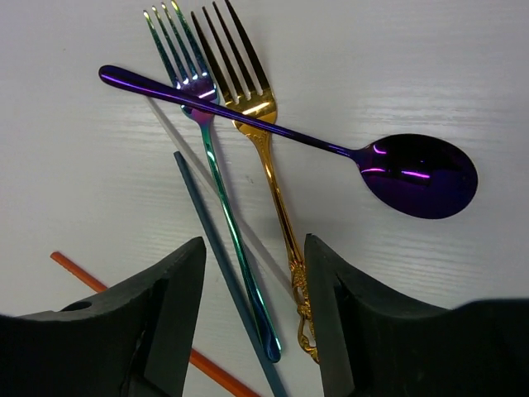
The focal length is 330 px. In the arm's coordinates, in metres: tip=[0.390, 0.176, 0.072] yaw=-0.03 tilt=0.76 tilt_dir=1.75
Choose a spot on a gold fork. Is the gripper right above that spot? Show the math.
Gold fork: at (259, 107)
Spot straight below the gripper: (271, 224)
Offset right in the picture ≈ -0.005 m
Offset up in the picture ≈ 0.066 m
Picture right, in the arm's axes = (cos(yaw), sin(yaw)) = (cos(-0.03), sin(-0.03)) = (1.000, -0.030)
Picture up, in the arm's axes = (-sin(yaw), cos(yaw)) = (0.030, 1.000)
Move = offset right * picture right + offset up * picture up = -0.005 * (1.000, -0.030) + 0.066 * (0.030, 1.000) = (-0.003, 0.066) m
Target = tip + move = (0.390, 0.176) + (-0.003, 0.066) = (0.387, 0.242) m
Distance to move = sqrt((-0.003)^2 + 0.066^2) = 0.066 m
Lined up (within 0.02 m)? 0.066 >= 0.02, so no
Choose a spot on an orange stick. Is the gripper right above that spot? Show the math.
Orange stick: at (212, 370)
Spot straight below the gripper: (271, 224)
Offset right in the picture ≈ -0.043 m
Offset up in the picture ≈ -0.102 m
Picture right, in the arm's axes = (cos(yaw), sin(yaw)) = (cos(-0.03), sin(-0.03)) = (1.000, -0.030)
Picture up, in the arm's axes = (-sin(yaw), cos(yaw)) = (0.030, 1.000)
Move = offset right * picture right + offset up * picture up = -0.043 * (1.000, -0.030) + (-0.102) * (0.030, 1.000) = (-0.046, -0.101) m
Target = tip + move = (0.390, 0.176) + (-0.046, -0.101) = (0.344, 0.075) m
Distance to move = sqrt((-0.046)^2 + (-0.101)^2) = 0.111 m
Lined up (within 0.02 m)? 0.111 >= 0.02, so no
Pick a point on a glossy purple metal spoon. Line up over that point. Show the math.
Glossy purple metal spoon: at (419, 174)
Spot straight below the gripper: (271, 224)
Offset right in the picture ≈ 0.075 m
Offset up in the picture ≈ 0.029 m
Picture right, in the arm's axes = (cos(yaw), sin(yaw)) = (cos(-0.03), sin(-0.03)) = (1.000, -0.030)
Picture up, in the arm's axes = (-sin(yaw), cos(yaw)) = (0.030, 1.000)
Move = offset right * picture right + offset up * picture up = 0.075 * (1.000, -0.030) + 0.029 * (0.030, 1.000) = (0.076, 0.027) m
Target = tip + move = (0.390, 0.176) + (0.076, 0.027) = (0.466, 0.203) m
Distance to move = sqrt(0.076^2 + 0.027^2) = 0.081 m
Lined up before moving (within 0.02 m)? 0.081 >= 0.02, so no
